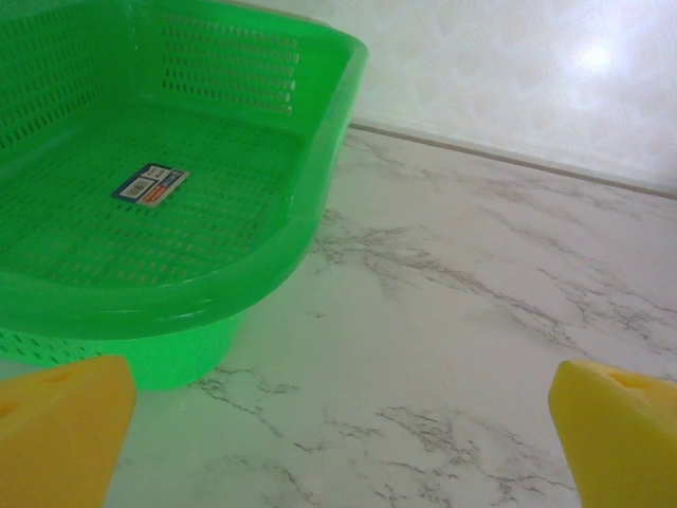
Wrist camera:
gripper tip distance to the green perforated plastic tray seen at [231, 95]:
389 mm
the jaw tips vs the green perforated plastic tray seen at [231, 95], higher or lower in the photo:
lower
